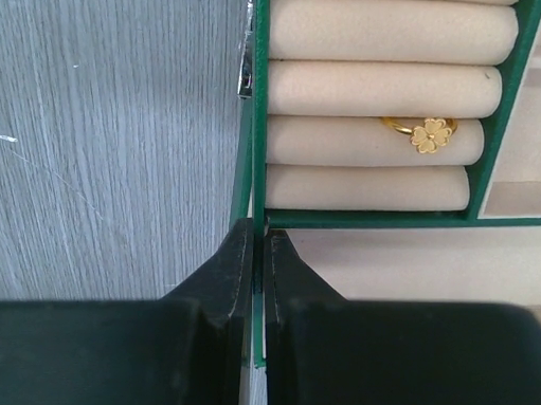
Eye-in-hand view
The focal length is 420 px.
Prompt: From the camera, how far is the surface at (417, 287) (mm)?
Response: About 174 mm

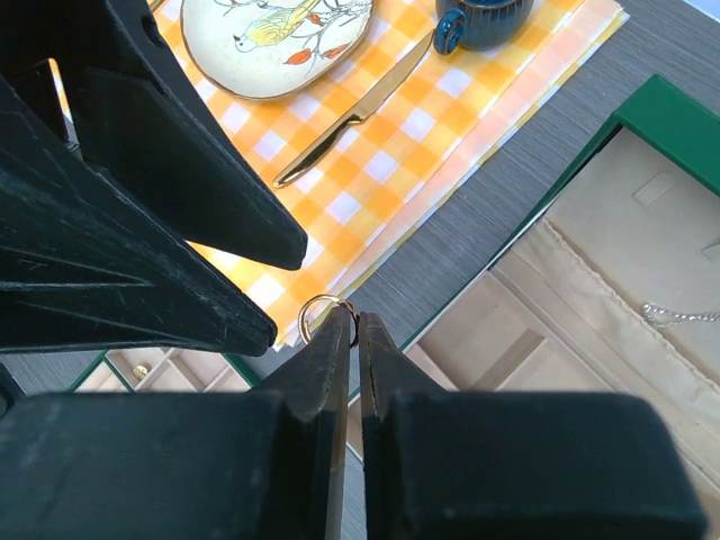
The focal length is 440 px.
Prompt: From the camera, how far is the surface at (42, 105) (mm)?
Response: About 126 mm

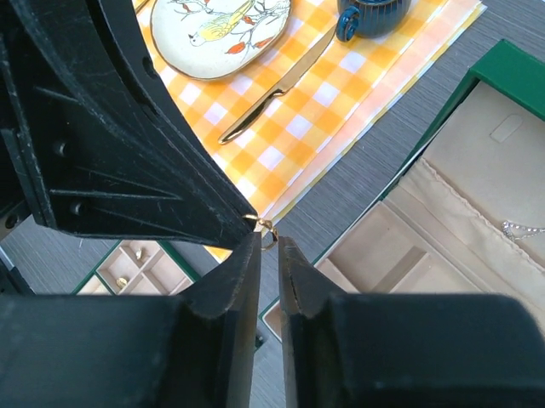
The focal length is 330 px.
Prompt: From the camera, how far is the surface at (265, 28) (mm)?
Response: About 439 mm

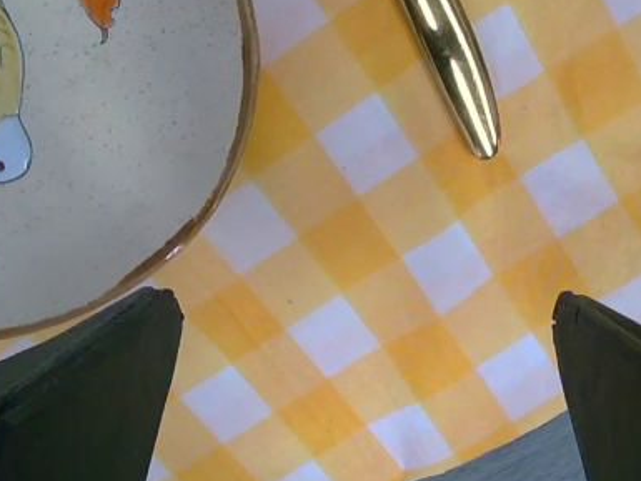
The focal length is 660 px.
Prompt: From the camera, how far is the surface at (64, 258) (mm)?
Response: About 217 mm

